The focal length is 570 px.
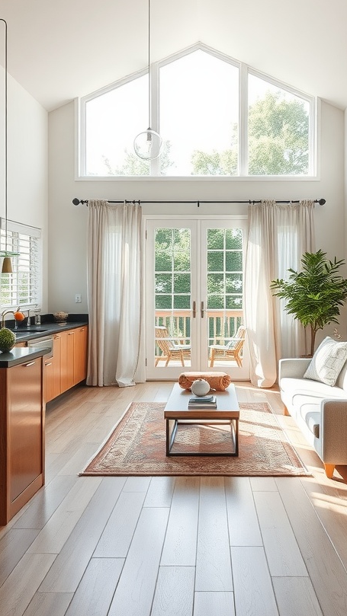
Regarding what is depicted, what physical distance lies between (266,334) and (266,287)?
62cm

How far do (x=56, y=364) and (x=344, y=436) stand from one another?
11.5 ft

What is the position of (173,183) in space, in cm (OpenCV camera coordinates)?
(0, -170, 776)

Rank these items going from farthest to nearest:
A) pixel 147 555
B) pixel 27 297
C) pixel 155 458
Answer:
pixel 27 297 > pixel 155 458 > pixel 147 555

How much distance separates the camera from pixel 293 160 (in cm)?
772

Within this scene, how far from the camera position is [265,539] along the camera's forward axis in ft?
9.83

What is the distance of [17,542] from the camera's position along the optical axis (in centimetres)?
298

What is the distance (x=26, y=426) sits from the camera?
349 centimetres

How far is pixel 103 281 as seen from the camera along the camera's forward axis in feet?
25.0

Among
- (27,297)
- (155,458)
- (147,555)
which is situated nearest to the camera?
(147,555)

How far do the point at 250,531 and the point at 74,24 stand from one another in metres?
5.27

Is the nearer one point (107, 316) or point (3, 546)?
point (3, 546)

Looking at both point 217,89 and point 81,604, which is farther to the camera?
point 217,89

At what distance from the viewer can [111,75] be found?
7.58 m

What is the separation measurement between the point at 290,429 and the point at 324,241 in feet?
10.5

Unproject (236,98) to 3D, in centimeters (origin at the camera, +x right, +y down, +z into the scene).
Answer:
(87, -289, 777)

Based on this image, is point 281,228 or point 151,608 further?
point 281,228

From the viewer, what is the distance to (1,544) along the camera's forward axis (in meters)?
2.95

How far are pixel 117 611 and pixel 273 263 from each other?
5675 millimetres

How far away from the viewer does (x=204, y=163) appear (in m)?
7.78

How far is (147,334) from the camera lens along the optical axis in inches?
310

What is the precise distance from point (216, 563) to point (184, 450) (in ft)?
6.15

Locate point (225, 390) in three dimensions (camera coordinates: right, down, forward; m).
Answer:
(0.46, 0.72, 5.05)
